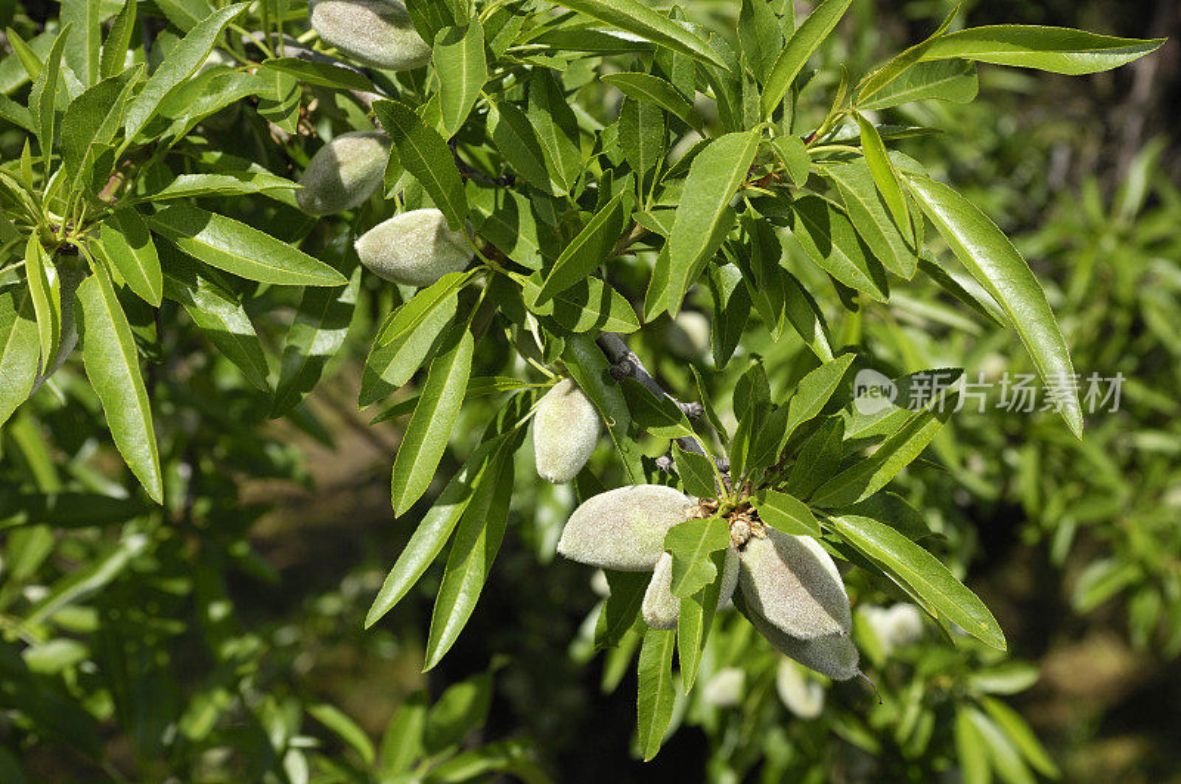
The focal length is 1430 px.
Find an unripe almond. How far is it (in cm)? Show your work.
Position in the image: (625, 527)
Edges: (558, 551), (693, 501)
Size in pixels = √((693 - 558)² + (551 - 501)²) = 144 px
Physical size ≈ 3.7 cm
Depth = focal length · physical size / size in pixels = 1430 · 3.7 / 144 = 36.7 cm
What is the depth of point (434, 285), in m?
0.38
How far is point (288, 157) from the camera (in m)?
0.45
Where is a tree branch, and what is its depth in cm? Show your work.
Position in the image: (653, 386)
Edges: (603, 332), (724, 473)
Size in pixels = √((724 - 603)² + (473 - 332)²) = 186 px
Physical size ≈ 5.2 cm
Depth = focal length · physical size / size in pixels = 1430 · 5.2 / 186 = 40.0 cm
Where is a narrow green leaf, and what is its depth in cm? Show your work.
Position in the image: (1003, 284)
Edges: (914, 174), (1079, 434)
Size in pixels = √((1079 - 914)² + (434 - 174)²) = 308 px
Physical size ≈ 7.5 cm
Depth = focal length · physical size / size in pixels = 1430 · 7.5 / 308 = 34.8 cm
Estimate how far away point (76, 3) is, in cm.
41.0
